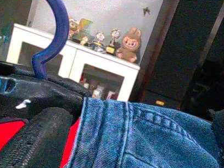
(1) Depth ordering question: the spot at <128, 84> in front of the spot at <200, 129> relative to the camera? Answer yes or no.
Solution: no
(2) Depth ordering question: the spot at <220, 113> in front of the spot at <50, 83> relative to the camera? Answer yes or no.
Solution: yes
(3) Depth ordering question: the spot at <157, 113> in front of the spot at <18, 138> relative to the camera? Answer yes or no.
Solution: no
(4) Judging from the image, how far is the spot at <50, 83> from the spot at <200, 129>? (in mm)
Solution: That's roughly 116 millimeters.
(5) Checking: how far is the spot at <95, 107> from the spot at <128, 84>? (in mm)
Solution: That's roughly 1076 millimeters.
(6) I want to know how far the spot at <95, 107> is from the camera. (in mm)
Solution: Around 160 millimeters.
